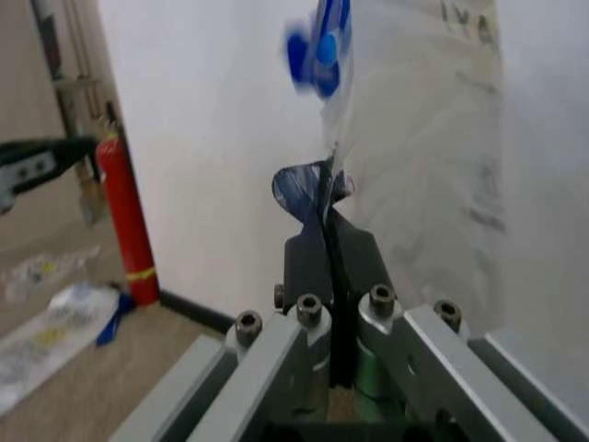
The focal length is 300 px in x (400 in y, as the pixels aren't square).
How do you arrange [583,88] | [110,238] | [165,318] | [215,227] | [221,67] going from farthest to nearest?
[110,238] → [165,318] → [215,227] → [221,67] → [583,88]

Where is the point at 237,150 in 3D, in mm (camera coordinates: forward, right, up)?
(659, -116, 117)

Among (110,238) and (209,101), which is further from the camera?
(110,238)

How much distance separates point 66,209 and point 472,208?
2.115m

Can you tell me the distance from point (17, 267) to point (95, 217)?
1.745ft

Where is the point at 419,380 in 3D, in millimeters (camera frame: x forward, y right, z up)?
(72, 31, -29)

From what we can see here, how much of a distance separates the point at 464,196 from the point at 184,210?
2.180 ft

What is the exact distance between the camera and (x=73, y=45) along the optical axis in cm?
287.0

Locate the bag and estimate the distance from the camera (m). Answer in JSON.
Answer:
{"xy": [433, 138], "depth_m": 0.443}

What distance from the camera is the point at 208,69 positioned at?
64.5 cm

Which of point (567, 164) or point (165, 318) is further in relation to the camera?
point (165, 318)

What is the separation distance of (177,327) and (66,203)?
138.1cm

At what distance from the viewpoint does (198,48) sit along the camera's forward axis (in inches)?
25.43

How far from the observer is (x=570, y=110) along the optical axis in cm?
36.0

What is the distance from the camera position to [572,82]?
0.353 m

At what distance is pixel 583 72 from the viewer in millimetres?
347

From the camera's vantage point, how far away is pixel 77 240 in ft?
5.197

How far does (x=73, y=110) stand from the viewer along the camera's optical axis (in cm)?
282.1
